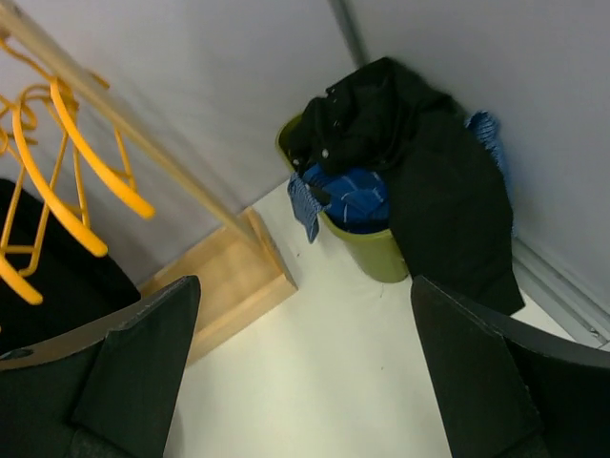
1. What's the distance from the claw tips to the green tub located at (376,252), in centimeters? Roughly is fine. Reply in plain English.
Distance from the claw tips to the green tub located at (376,252) is estimated at 42cm.
